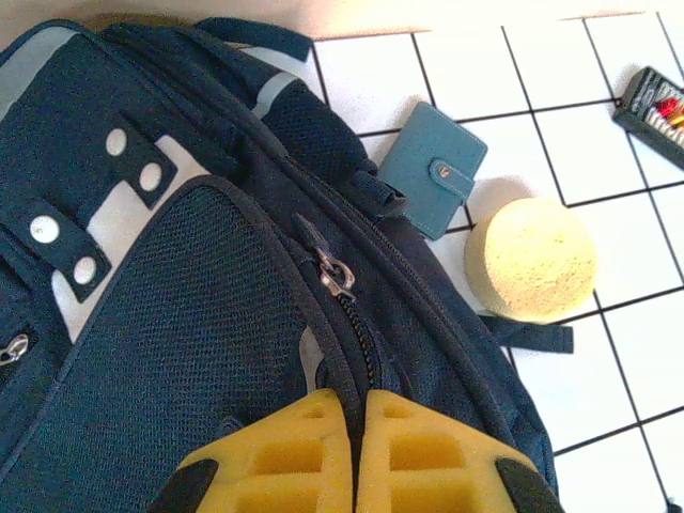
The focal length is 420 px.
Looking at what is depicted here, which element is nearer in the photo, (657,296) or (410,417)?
(410,417)

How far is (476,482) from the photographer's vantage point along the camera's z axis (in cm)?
5.9

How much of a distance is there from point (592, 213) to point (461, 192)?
0.144 m

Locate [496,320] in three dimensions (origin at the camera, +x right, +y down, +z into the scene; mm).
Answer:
(132, 52, 357)

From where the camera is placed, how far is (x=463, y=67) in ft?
1.337

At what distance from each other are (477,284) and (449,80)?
0.650 ft

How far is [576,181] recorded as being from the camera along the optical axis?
15.92 inches

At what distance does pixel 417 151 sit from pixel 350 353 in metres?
0.294

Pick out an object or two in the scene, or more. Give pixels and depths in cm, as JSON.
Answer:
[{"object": "pale yellow round foam disc", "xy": [531, 260], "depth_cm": 33.8}]

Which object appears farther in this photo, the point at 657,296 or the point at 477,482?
the point at 657,296

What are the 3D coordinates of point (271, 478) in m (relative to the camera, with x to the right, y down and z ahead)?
(-0.010, 0.031, 0.059)

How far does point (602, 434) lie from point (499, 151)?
0.264 metres

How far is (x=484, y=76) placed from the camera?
0.410m

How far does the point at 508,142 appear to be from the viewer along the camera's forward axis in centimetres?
39.9

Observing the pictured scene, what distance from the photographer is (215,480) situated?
2.32 inches

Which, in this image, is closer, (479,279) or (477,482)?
(477,482)

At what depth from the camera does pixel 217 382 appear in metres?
0.155

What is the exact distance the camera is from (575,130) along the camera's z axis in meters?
0.416
